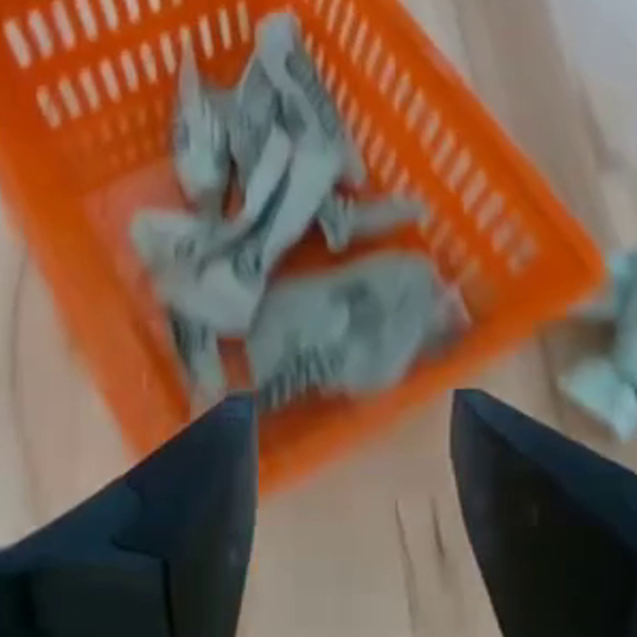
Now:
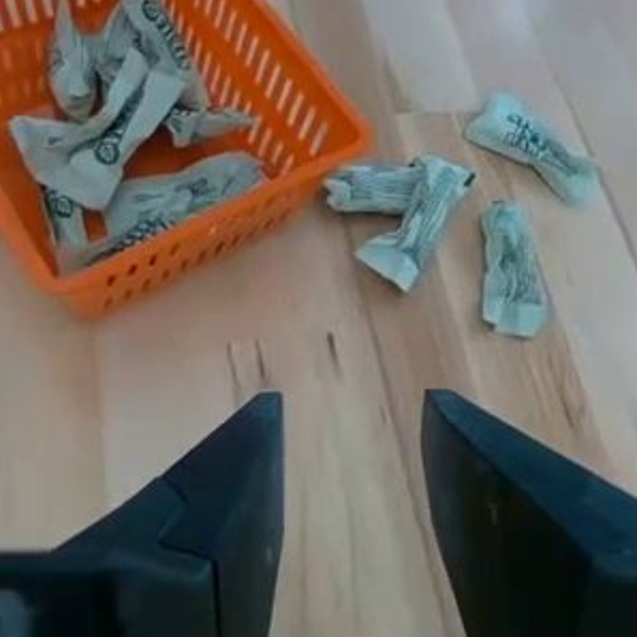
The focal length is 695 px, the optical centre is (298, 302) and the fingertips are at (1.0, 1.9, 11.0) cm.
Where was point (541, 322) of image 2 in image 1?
out of view
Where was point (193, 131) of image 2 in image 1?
[351, 228]
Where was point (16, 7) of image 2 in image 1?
[134, 73]
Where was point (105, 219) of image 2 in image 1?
[247, 349]
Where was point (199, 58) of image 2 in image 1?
[355, 123]
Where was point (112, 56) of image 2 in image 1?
[247, 126]
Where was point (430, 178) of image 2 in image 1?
out of view
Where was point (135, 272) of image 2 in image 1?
[293, 432]
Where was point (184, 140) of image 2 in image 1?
[341, 241]
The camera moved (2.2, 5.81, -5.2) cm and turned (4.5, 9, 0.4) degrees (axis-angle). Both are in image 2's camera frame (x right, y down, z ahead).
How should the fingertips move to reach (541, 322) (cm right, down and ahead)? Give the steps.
In image 1: out of view, so can't triangulate
Depth by eye ≈ 26.4 cm
Right of the camera = (x − centre x) × depth ÷ focal length = (541 − 298) × 26.4 ÷ 695 = 9.2 cm
Down from the camera = (y − centre y) × depth ÷ focal length = (322 − 302) × 26.4 ÷ 695 = 0.8 cm
Offset = (right, down, depth) − fingertips = (9.2, 0.8, 26.4) − (1.0, 1.9, 11.0) = (8.2, -1.1, 15.4) cm
Between the fingers? no
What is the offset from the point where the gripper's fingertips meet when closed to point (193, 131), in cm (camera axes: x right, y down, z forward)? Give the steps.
In image 1: (351, 228)
Lens distortion: small
Without the rotation = (351, 228) rotated by (-4.5, -9, -0.4) degrees = (241, 283)
Shift in y = 283 − 131 = 152 px
Pixels from centre = 283 − 302 = -19 px
Depth = (focal length × move down − pixels from centre × move ahead) ÷ shift = (695 × 5.81 − (-19) × (-5.2)) ÷ 152 = (4037.95 − 98.8) ÷ 152 = 3939.15 ÷ 152 = 25.9 cm
Right of the camera = (x − centre x) × depth ÷ focal length = (193 − 298) × 25.9 ÷ 695 = -3.9 cm
Down from the camera = (y − centre y) × depth ÷ focal length = (131 − 302) × 25.9 ÷ 695 = -6.4 cm
Offset = (right, down, depth) − fingertips = (-3.9, -6.4, 25.9) − (1.0, 1.9, 11.0) = (-4.9, -8.3, 14.9) cm
Between the fingers? no
